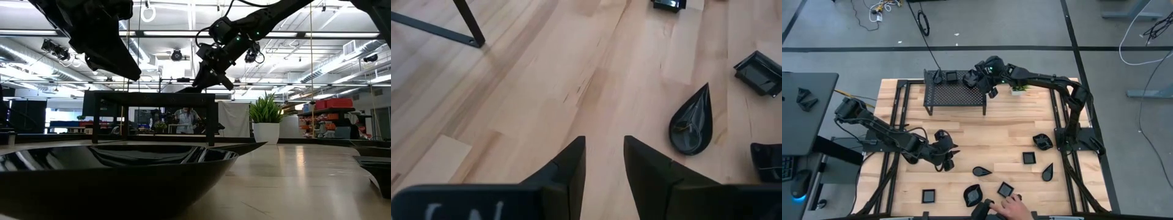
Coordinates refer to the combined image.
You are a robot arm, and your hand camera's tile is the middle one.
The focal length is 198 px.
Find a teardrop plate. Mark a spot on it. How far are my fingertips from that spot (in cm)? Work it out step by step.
Where the fingertips would meet: at (606, 146), depth: about 11.0 cm
Teardrop plate: at (692, 122), depth: about 23.3 cm
Ahead = object depth - fingertip depth = 23.3 - 11.0 = 12.3 cm
Right of the fingertips: about 11.3 cm
Down from the fingertips: about -0.6 cm
Straight-line distance = sqrt(ahead^2 + right^2 + down^2) = sqrt(12.3^2 + 11.3^2 + (-0.6)^2) = 16.7 cm
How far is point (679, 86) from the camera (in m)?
0.276
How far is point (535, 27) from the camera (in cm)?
32.0
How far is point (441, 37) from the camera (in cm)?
30.0
